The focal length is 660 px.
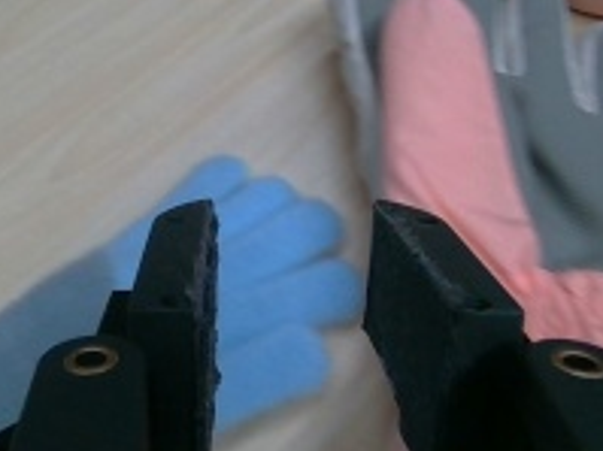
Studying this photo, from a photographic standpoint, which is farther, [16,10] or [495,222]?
[16,10]

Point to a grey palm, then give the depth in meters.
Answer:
(583, 164), 0.205 meters

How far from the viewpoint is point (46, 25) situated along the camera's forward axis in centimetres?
26.7

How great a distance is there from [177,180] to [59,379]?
17.1cm

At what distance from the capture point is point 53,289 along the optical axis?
0.688 ft

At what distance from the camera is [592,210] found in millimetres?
195

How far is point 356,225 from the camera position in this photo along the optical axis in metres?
0.23

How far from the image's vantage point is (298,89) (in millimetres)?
260

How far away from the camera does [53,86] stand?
251mm

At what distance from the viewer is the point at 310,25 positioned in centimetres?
27.8

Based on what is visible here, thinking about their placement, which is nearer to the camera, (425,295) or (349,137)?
(425,295)

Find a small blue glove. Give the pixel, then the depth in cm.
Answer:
(277, 261), 21.6 cm

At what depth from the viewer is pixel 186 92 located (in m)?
0.26

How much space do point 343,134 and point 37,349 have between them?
5.22 inches

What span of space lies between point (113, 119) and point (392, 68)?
4.24 inches

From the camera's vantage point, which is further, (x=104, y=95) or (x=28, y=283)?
(x=104, y=95)

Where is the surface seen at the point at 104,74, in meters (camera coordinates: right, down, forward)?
(-0.079, -0.061, 0.256)

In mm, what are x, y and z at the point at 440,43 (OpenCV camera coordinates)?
(42, -55, 203)

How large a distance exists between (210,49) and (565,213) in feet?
0.49
